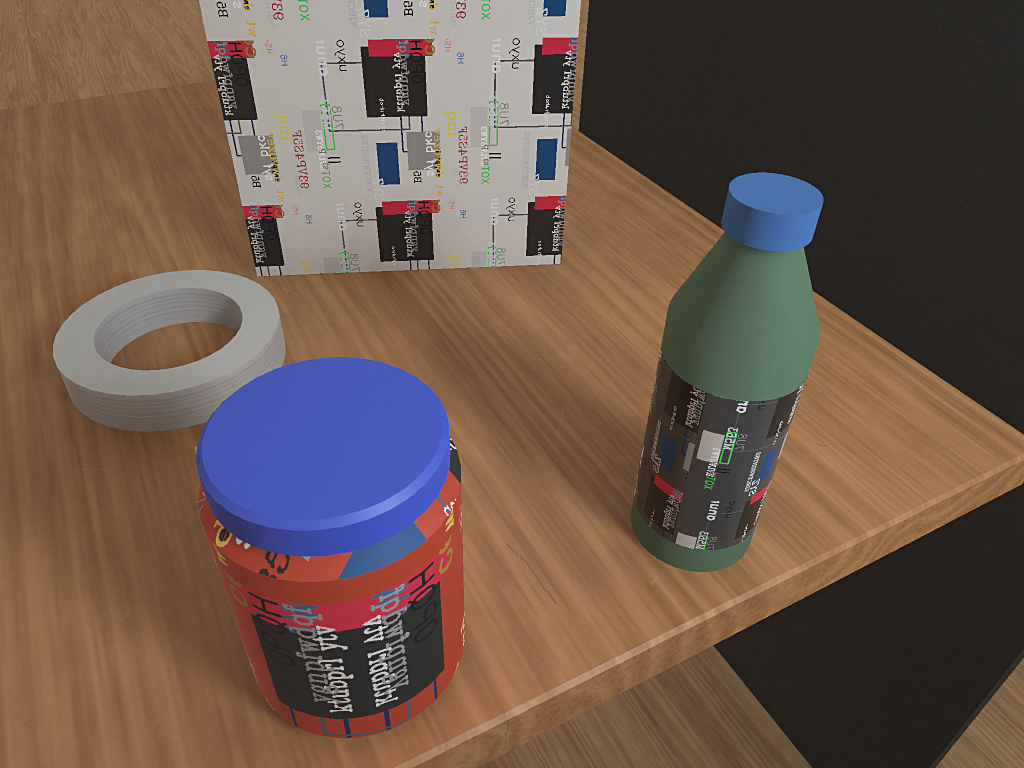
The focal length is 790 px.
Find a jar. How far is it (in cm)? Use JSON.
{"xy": [338, 540], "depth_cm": 21.4}
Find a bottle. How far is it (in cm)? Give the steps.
Pixel: (729, 378)
Endpoints: (661, 347), (800, 394)
Size in the image = √((800 − 661)² + (394 − 347)²) = 147 px
Actual size ≈ 5.2 cm
Distance = focal length × actual size / size in the image = 790 × 5.2 / 147 = 27.9 cm
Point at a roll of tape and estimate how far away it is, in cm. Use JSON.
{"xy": [171, 387], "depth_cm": 38.9}
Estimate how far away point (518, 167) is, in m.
0.484
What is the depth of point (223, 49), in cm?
42.1
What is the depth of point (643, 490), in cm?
33.7
